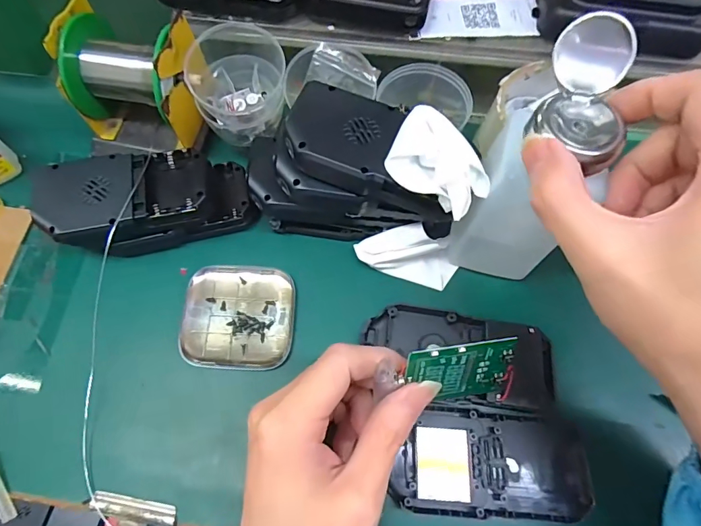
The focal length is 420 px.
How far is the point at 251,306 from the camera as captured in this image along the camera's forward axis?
28.0 centimetres

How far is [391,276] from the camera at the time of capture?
11.69 inches

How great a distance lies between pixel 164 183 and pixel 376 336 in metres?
0.179

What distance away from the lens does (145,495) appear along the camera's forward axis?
0.234m

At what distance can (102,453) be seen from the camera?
241 millimetres

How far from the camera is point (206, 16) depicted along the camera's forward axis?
0.978 feet

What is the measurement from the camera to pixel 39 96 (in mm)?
349

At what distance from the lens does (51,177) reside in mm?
266

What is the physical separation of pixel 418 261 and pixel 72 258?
0.825ft

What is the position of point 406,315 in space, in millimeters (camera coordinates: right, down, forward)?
(36, 35, 283)

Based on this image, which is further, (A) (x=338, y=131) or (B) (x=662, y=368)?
(A) (x=338, y=131)

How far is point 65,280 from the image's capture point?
0.285 m

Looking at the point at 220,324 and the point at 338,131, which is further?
the point at 220,324

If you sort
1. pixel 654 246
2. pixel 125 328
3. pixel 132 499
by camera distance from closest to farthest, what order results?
pixel 654 246, pixel 132 499, pixel 125 328

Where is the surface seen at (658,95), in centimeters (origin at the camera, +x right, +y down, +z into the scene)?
(12.7, -7.0, 18.7)

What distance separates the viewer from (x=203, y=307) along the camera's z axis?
277 millimetres

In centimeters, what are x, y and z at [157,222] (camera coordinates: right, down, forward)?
(-12.7, -2.6, 26.3)

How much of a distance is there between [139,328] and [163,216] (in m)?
0.075

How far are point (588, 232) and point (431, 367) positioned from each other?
0.092 metres

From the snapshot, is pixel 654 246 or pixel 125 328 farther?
pixel 125 328

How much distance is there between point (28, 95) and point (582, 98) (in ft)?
1.391

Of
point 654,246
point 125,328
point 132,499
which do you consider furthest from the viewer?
point 125,328

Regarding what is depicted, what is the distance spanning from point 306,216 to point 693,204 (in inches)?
7.74
